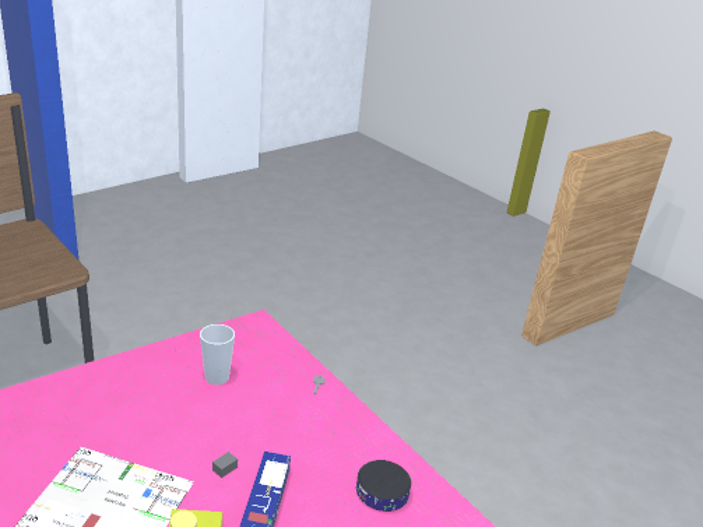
what depth is the cup at (217, 352) at
1.4m

depth of the surface at (492, 411)
2.5m

Figure out whether the box at (263, 505) or the surface at (98, 355) is nearer the camera.
the box at (263, 505)

I want to know how far the surface at (129, 517) is from the camera.
1.1m

Any idea how far the box at (263, 505) is from the surface at (376, 513)?
0.2m

How far away from the viewer does the surface at (667, 382) sit?
2.7m

Identify whichever of the surface at (481, 505) and the surface at (376, 513) lies farther from the camera.
the surface at (481, 505)

